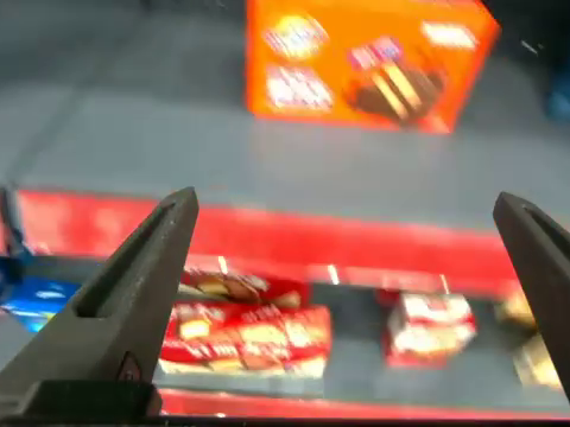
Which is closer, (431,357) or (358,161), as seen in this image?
(358,161)

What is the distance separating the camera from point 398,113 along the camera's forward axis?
32.1cm

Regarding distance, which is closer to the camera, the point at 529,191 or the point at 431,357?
the point at 529,191

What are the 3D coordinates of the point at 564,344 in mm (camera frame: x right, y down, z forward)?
(64, 30, 81)

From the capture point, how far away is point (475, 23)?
10.29 inches

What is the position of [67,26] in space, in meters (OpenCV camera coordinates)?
(-0.219, -0.190, 0.406)

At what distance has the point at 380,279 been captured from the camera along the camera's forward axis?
28.4 centimetres

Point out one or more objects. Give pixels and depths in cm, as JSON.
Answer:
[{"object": "orange box", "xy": [365, 61], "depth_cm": 28.5}]

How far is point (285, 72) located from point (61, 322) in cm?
25.6

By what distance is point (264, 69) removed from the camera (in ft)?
0.956

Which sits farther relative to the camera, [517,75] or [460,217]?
[517,75]

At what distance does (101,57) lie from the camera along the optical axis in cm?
37.1

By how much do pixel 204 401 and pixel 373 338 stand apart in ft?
0.880

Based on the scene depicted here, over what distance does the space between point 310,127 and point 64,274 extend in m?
0.489

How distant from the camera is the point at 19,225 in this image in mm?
267

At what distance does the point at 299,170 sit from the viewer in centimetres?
28.6

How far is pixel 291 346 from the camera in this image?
0.499 metres

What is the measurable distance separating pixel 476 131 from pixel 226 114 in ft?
0.739
